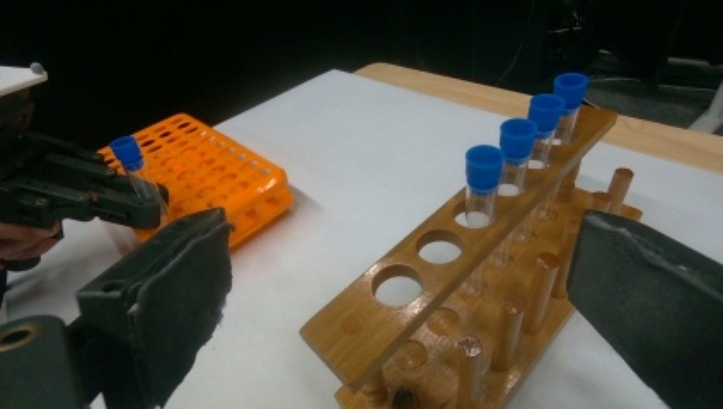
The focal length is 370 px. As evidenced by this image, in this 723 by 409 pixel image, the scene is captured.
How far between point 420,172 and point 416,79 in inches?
11.40

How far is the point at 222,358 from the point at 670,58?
2.246 m

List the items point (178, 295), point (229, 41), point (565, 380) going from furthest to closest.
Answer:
point (229, 41) > point (565, 380) > point (178, 295)

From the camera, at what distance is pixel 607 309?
0.075m

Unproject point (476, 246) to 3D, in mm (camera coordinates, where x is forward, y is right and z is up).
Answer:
(176, 55, -20)

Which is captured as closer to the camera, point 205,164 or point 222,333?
point 222,333

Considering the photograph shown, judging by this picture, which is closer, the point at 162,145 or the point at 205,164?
the point at 205,164

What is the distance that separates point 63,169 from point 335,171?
0.758 ft

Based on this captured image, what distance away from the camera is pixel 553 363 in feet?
0.687

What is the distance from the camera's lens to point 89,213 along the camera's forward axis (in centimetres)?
25.4

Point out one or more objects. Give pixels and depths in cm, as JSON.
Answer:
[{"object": "wooden rack", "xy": [478, 282], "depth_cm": 24.3}]

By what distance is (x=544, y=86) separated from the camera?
160.6cm

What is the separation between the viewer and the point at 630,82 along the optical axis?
1669mm

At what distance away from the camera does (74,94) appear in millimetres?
817

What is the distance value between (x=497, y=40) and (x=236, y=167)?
1383 mm

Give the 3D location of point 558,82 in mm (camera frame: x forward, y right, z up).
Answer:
(206, 110, 68)

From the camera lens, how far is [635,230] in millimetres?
72

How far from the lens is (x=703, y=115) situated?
1359mm
